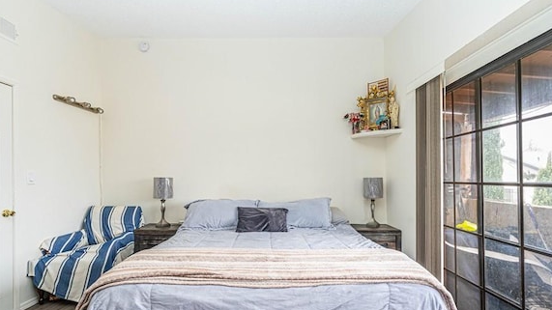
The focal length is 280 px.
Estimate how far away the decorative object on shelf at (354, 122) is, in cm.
332.8
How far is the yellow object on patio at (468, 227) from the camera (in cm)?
221.5
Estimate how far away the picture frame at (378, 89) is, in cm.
329.9
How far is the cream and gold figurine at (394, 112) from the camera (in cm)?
309.4
